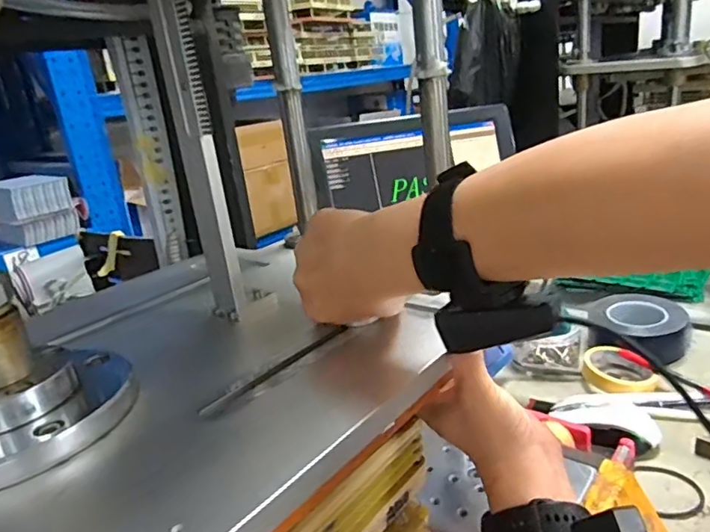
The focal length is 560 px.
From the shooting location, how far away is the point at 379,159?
925 millimetres

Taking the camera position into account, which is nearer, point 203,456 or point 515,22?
point 203,456

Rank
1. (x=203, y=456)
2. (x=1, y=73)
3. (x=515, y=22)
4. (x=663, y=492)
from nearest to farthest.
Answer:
(x=203, y=456), (x=663, y=492), (x=515, y=22), (x=1, y=73)

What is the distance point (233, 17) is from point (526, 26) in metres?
0.788

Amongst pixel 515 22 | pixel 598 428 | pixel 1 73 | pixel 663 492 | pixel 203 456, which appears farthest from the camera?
pixel 1 73

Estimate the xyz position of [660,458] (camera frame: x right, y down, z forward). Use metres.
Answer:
(0.325, 0.205, 0.575)

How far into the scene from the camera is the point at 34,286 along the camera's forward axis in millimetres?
809

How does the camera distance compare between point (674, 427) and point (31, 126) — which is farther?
point (31, 126)

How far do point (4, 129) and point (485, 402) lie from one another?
1.868m

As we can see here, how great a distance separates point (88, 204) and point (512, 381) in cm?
119.3

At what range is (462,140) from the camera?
0.947 metres

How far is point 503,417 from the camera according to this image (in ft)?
1.140

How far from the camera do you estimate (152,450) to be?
37.3 cm

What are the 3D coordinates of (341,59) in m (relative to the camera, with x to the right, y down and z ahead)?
(-0.051, -0.829, 2.267)

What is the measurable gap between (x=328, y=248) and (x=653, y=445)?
1.486ft

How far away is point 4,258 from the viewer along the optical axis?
1.395 meters

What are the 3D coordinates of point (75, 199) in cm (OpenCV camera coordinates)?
(-69.3, -16.7, 146.6)

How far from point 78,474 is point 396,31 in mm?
2599

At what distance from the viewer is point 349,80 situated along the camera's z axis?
2348mm

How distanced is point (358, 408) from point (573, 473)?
0.196 metres

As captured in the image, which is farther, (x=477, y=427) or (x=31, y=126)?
(x=31, y=126)

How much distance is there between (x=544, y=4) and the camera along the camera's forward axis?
116.1 centimetres

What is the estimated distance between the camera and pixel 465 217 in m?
0.284
